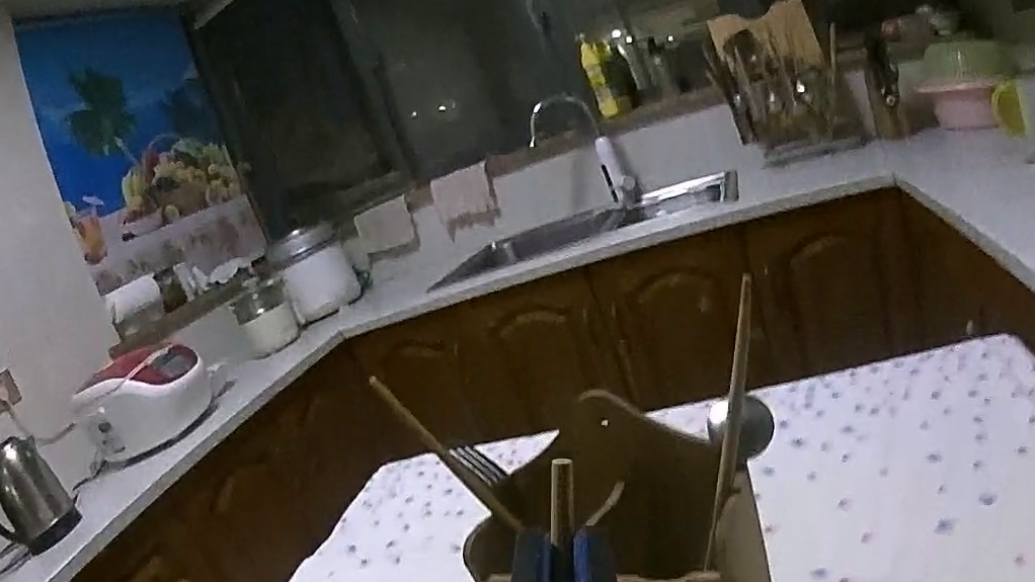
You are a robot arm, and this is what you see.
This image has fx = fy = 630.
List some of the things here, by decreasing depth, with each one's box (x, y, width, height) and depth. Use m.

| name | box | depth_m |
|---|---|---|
| white electric pot | [266, 223, 96, 101] | 1.836 |
| stainless steel sink | [429, 171, 308, 118] | 1.698 |
| yellow bottle | [577, 34, 43, 85] | 1.602 |
| white and red rice cooker | [71, 343, 142, 119] | 1.116 |
| metal spoon | [706, 394, 69, 70] | 0.305 |

